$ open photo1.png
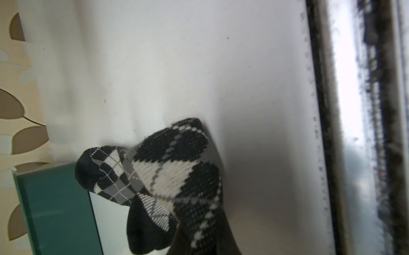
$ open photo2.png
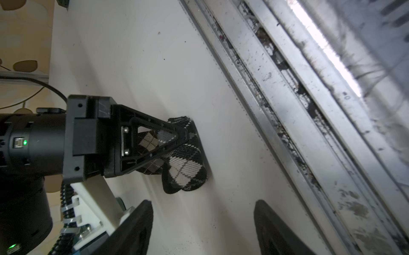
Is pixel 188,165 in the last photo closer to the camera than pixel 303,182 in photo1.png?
No
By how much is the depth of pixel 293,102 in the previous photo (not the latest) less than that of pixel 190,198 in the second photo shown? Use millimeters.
151
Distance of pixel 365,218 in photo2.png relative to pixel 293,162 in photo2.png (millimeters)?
60
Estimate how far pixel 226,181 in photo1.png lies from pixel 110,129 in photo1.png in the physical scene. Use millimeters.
171
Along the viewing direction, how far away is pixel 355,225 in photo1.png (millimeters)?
64
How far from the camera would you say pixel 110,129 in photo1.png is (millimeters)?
192
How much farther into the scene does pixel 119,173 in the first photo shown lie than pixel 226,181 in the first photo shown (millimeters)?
76
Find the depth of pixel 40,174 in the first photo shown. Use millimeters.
247
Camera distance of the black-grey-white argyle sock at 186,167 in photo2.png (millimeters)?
164
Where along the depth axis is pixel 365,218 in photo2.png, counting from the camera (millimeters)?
111
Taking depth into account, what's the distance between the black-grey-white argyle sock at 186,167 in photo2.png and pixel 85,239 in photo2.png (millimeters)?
108
